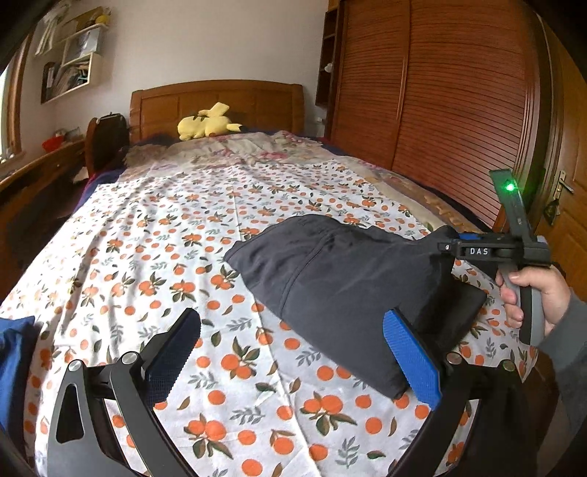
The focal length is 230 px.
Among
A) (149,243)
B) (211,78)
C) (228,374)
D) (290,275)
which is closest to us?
(228,374)

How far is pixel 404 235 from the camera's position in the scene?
22.15 inches

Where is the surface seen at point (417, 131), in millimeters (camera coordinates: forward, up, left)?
(877, 569, -615)

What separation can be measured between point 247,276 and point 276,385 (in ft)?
0.581

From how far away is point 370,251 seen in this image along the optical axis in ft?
1.009

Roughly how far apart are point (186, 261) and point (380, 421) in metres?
0.423

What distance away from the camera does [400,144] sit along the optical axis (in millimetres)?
1001

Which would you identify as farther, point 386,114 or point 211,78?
point 211,78

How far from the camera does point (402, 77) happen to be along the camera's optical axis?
83.2 centimetres

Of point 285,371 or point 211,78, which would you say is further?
point 211,78

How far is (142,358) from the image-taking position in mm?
66

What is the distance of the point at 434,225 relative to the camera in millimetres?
585

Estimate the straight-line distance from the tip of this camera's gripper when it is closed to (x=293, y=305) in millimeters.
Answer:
171

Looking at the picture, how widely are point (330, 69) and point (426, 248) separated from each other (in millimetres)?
1787

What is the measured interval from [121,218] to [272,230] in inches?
18.31

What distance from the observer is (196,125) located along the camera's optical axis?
1344mm

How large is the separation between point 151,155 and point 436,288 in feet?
5.163

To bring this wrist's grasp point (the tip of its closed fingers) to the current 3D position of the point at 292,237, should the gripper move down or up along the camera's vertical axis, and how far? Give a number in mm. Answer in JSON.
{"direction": "up", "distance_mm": 50}

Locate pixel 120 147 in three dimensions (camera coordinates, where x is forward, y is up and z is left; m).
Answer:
(1.144, 0.711, 1.222)

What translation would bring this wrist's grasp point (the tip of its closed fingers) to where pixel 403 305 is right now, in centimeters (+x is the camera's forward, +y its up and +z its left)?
(9.6, -3.1, -12.6)

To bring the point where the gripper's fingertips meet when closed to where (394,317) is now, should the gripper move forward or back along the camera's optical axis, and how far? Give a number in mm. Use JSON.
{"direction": "back", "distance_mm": 30}

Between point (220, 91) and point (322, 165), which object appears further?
point (220, 91)

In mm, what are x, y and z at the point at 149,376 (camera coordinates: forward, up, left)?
(60, -47, 52)

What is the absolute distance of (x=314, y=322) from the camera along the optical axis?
0.897 ft

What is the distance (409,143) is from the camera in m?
0.947

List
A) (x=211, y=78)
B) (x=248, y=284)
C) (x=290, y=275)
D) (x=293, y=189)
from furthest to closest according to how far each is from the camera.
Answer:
(x=211, y=78)
(x=293, y=189)
(x=248, y=284)
(x=290, y=275)

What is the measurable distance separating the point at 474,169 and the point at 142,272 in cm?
112.5
